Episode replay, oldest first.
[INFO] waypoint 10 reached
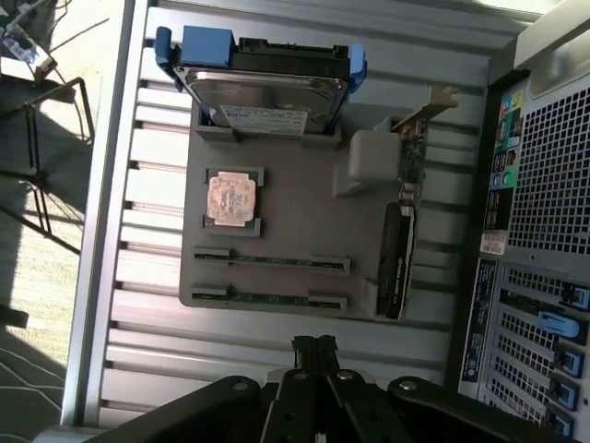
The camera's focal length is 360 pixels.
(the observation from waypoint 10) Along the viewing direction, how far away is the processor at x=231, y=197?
The camera is 13.2 in from the processor at x=231, y=197.
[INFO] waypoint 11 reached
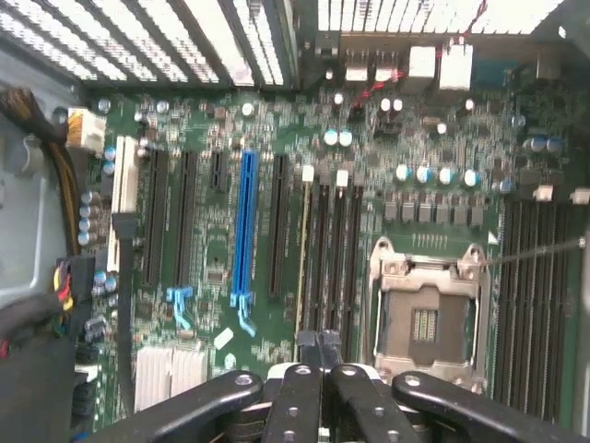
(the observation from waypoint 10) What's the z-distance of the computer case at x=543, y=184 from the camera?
It's about 10.6 in away.
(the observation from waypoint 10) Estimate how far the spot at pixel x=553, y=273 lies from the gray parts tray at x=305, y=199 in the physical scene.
Straight line: 8.1 in.
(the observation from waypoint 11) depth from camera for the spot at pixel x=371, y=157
Around 9.1 in.
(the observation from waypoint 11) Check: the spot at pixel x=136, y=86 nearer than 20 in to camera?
yes
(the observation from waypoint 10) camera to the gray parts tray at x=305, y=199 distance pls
Close to 13.8 in.
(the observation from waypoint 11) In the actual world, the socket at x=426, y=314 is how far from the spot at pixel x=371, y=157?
approx 4.1 in
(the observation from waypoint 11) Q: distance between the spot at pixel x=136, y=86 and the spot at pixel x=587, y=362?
~13.0 in
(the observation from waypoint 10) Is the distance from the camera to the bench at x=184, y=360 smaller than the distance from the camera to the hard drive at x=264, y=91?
no
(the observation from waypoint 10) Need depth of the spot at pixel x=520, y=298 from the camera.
Depth: 12.1 in.
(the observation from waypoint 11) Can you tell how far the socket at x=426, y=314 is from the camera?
Close to 8.8 in.
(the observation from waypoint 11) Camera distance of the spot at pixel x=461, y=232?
That's 8.9 in.
